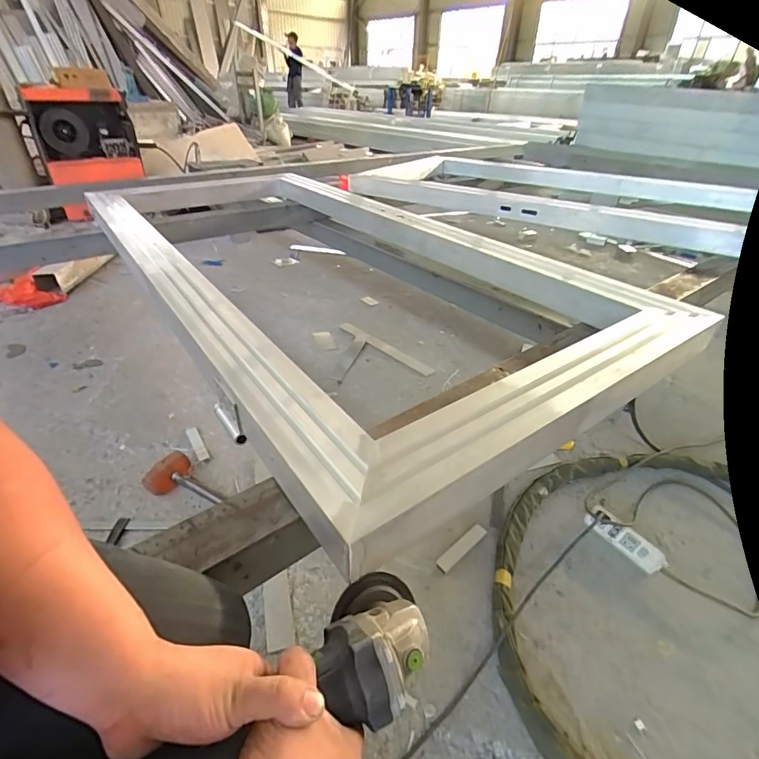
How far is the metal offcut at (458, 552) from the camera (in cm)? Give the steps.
Opposite edges: (439, 569), (482, 527)
Actual span ≈ 13.3 cm
Apparent span = √((482 − 439)² + (569 − 527)²) = 60 px
Focal length ≈ 430 px
Depth = focal length × actual span / apparent span = 430 × 13.3 / 60 = 95.3 cm
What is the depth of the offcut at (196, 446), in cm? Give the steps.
Opposite edges: (189, 428), (205, 461)
Actual span ≈ 10.3 cm
Apparent span = √((205 − 189)² + (461 − 428)²) = 37 px
Depth = focal length × actual span / apparent span = 430 × 10.3 / 37 = 119.7 cm
